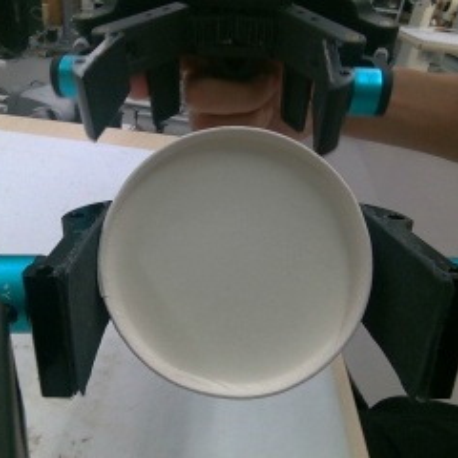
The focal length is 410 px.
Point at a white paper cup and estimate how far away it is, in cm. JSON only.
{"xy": [235, 250], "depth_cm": 8.1}
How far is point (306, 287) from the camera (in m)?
0.081
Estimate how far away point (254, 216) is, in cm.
8.1
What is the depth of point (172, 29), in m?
0.181
